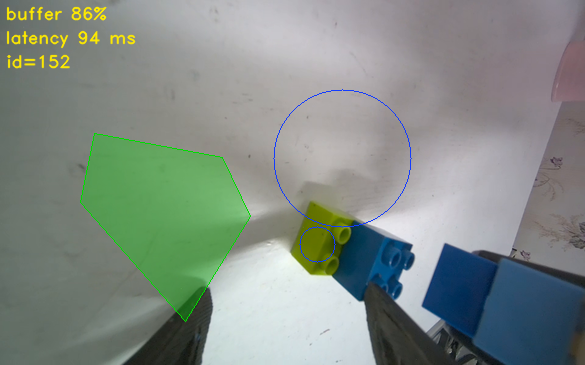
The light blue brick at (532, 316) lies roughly 8.7 cm from the fingertips.
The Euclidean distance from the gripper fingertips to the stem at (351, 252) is 3.6 cm.
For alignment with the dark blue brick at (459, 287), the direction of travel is right.
